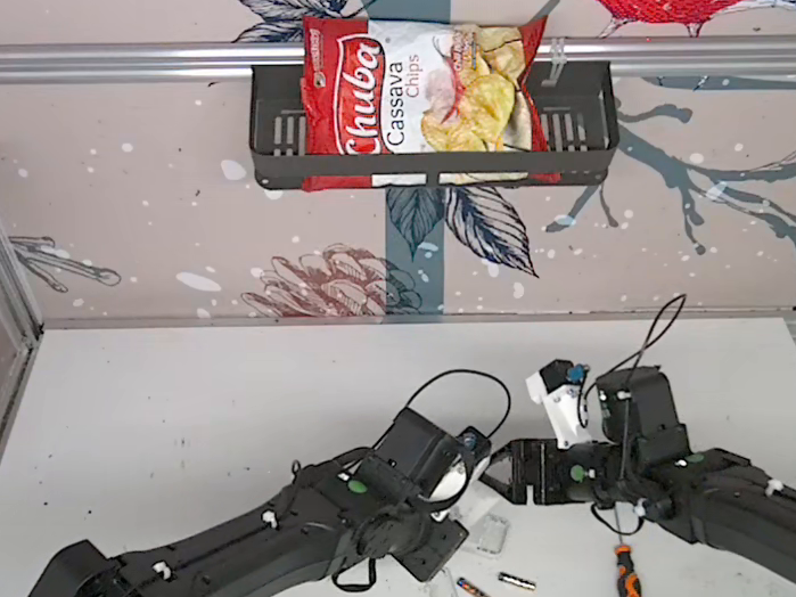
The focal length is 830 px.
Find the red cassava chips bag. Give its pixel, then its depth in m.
(371, 84), 0.885 m
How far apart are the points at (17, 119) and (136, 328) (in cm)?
33.9
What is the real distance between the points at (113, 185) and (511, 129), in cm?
54.0
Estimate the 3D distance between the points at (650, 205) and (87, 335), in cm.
84.4
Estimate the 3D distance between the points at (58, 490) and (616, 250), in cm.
83.7
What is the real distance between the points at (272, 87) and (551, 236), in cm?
45.7
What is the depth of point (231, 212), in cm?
112.8
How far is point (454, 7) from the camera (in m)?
0.943
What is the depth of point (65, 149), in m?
1.062
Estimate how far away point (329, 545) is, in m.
0.604
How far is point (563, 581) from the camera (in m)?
0.962
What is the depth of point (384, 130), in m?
0.887
